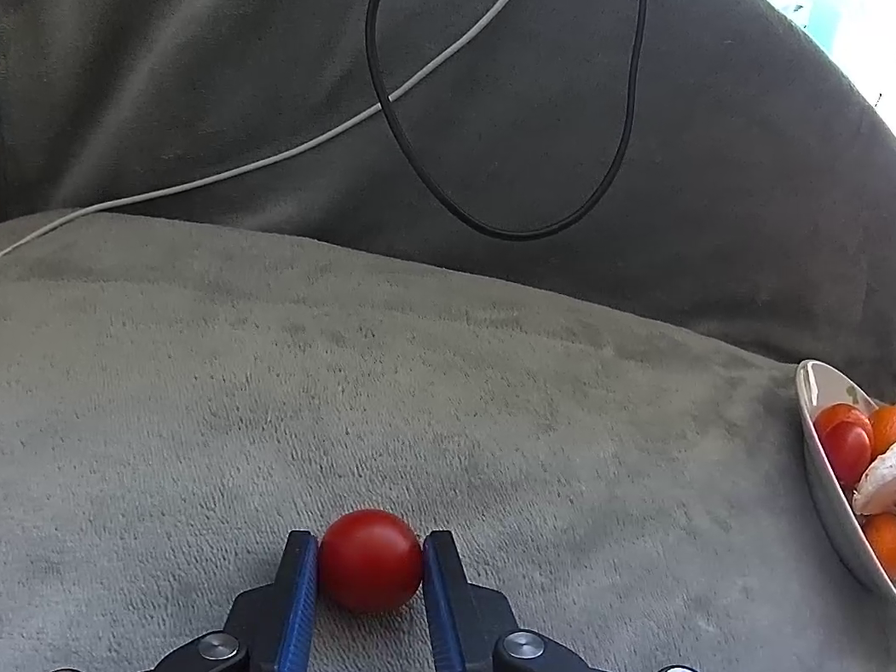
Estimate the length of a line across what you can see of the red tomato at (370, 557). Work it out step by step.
Real size ~ 2.5 cm
Endpoints: (370, 509), (370, 615)
Size in the image = 615 - 509 = 106 px
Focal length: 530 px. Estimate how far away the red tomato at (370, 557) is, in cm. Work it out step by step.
Distance from the camera = focal length * real size / size in the image = 530 * 2.5 / 106 = 12.5 cm
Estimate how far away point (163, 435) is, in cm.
14.0
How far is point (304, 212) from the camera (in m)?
0.23
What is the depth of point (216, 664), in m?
0.07
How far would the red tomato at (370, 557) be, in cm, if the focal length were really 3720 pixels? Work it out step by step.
Distance from the camera = focal length * real size / size in the image = 3720 * 2.5 / 106 = 87.7 cm
